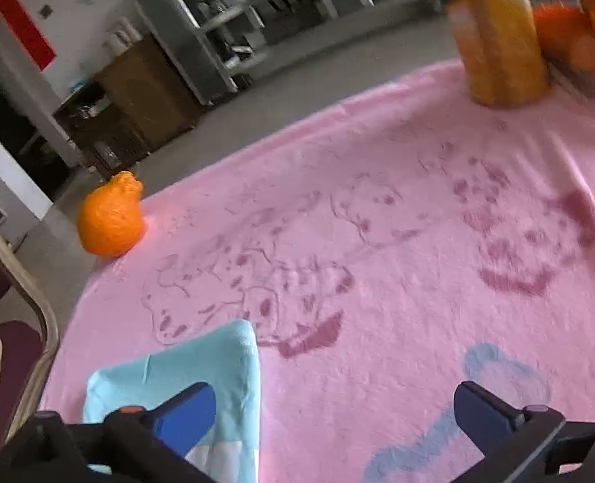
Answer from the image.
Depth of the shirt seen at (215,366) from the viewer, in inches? ~10.7 inches.
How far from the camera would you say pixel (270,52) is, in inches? ~81.6 inches.
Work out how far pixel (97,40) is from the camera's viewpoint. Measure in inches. ~83.2 inches.
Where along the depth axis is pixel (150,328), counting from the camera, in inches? ~14.4 inches.
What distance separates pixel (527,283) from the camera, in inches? ~8.3 inches.
